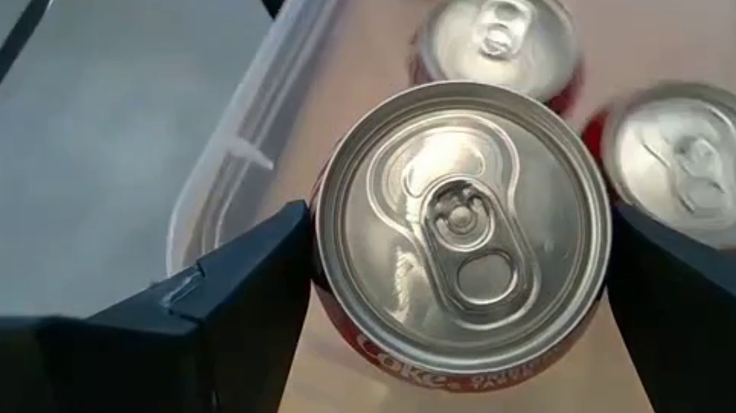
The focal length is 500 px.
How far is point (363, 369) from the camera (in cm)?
25.5
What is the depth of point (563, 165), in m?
0.098
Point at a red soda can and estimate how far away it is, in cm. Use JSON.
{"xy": [689, 151], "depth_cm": 15.8}
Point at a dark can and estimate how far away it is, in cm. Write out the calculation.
Pixel: (462, 209)
Edge pixels: (316, 236), (610, 236)
Size in the image = 610 - 316 = 294 px
Physical size ≈ 5.6 cm
Distance = focal length * physical size / size in the image = 500 * 5.6 / 294 = 9.5 cm
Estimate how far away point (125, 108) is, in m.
1.282
